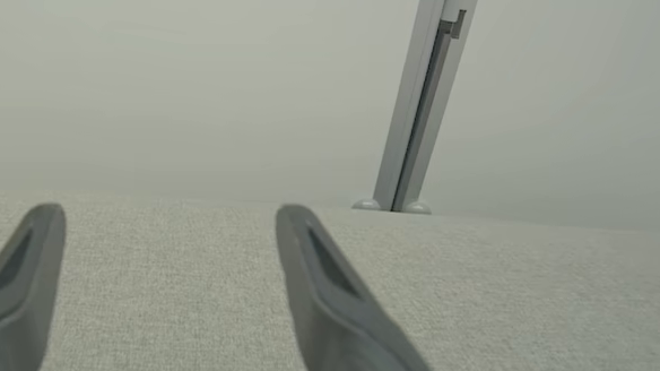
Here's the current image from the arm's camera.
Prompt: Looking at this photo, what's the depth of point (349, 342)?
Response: approximately 0.076 meters

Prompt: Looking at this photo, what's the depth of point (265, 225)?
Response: approximately 0.444 meters

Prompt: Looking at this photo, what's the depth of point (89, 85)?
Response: approximately 0.681 meters

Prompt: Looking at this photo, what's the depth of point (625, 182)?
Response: approximately 0.878 meters

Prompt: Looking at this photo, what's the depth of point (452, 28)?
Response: approximately 0.744 meters

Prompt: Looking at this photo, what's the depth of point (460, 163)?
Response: approximately 0.827 meters

